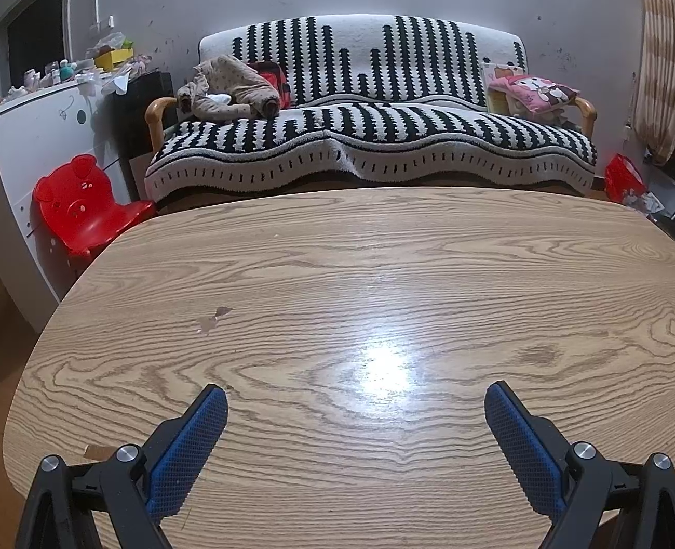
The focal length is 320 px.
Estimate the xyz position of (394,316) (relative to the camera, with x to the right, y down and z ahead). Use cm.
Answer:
(5.4, 4.0, 30.0)

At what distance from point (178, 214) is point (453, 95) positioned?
129.6 cm

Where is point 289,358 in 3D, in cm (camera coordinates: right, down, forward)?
(-4.2, 7.2, 26.8)

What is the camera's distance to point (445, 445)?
0.195 meters

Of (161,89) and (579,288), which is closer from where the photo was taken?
(579,288)

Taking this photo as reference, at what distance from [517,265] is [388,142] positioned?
66.5 centimetres

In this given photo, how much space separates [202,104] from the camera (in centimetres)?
97.7

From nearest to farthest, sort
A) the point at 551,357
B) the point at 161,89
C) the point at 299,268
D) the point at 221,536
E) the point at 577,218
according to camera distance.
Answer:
the point at 221,536 < the point at 551,357 < the point at 299,268 < the point at 577,218 < the point at 161,89

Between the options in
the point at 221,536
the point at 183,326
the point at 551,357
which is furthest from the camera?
the point at 183,326

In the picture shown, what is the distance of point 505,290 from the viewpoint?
12.57 inches

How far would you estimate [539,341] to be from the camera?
0.849 ft

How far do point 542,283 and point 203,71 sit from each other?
1398 millimetres

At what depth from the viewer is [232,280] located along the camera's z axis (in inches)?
14.20

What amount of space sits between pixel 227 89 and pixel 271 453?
130.0 cm

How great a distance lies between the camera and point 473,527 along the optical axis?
14.2 centimetres

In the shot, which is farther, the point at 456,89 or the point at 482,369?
the point at 456,89

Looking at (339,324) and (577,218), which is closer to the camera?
(339,324)

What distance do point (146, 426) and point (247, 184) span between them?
0.838m

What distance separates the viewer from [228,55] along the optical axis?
1.046 meters

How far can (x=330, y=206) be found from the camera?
1.619 ft

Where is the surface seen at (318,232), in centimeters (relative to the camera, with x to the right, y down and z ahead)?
(-2.6, -5.7, 43.3)

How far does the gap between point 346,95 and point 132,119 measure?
3.355 ft

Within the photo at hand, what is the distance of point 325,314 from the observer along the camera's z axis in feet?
1.014
